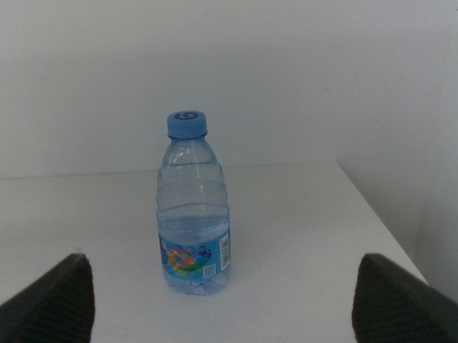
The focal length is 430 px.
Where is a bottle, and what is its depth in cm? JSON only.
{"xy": [192, 189], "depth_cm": 35.8}
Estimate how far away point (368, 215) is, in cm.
52.9
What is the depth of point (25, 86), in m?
0.611
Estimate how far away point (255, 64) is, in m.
0.601
